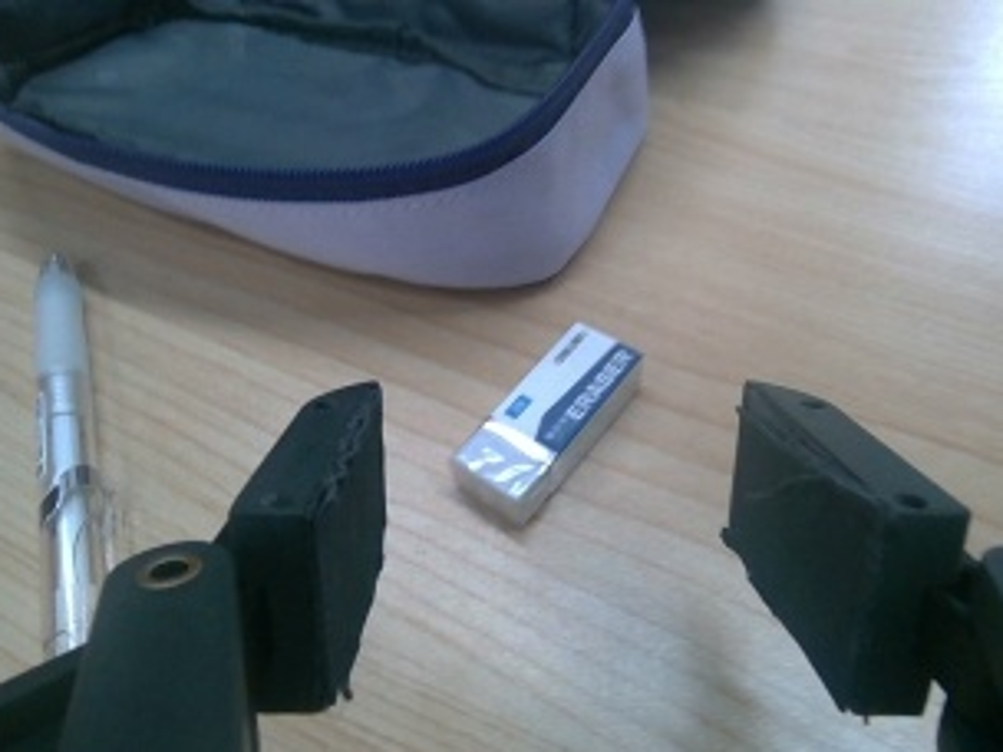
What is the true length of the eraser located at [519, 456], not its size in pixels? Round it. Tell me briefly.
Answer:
Roughly 0.04 meters.
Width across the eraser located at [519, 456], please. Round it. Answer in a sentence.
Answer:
That'd be about 0.02 meters.
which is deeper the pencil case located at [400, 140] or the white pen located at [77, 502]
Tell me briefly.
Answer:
The pencil case.
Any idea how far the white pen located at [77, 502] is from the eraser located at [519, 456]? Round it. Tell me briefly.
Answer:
roughly 0.09 meters
